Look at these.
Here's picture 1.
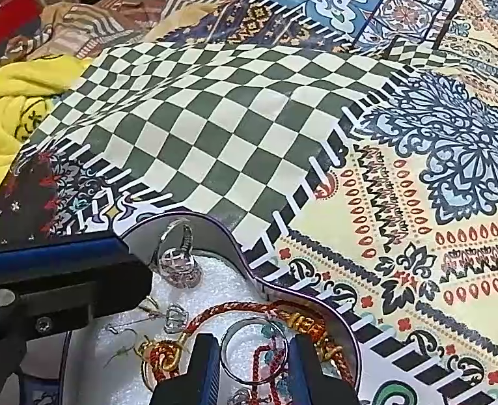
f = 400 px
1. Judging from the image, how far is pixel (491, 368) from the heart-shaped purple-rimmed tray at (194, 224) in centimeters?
~11.9 centimetres.
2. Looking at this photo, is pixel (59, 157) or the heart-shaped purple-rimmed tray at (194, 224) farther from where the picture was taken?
Pixel (59, 157).
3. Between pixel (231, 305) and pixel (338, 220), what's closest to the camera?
Pixel (231, 305).
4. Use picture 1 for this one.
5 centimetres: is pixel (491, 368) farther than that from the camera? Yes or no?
Yes.
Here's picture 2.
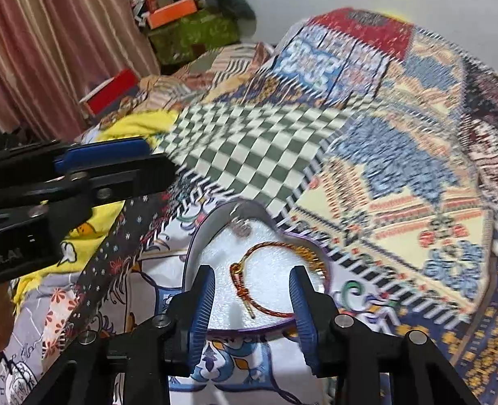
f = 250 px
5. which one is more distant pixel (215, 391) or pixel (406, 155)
Pixel (406, 155).
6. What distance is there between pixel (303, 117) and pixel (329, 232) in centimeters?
~12.7 centimetres.
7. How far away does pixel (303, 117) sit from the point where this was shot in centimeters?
~24.6 centimetres.
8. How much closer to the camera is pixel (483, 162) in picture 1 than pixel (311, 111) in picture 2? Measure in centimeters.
9.7 centimetres.
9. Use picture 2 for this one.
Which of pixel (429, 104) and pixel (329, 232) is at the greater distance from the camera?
Pixel (429, 104).
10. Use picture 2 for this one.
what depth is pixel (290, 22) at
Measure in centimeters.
~120.2 centimetres.
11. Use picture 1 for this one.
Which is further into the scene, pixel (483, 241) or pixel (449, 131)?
Pixel (449, 131).
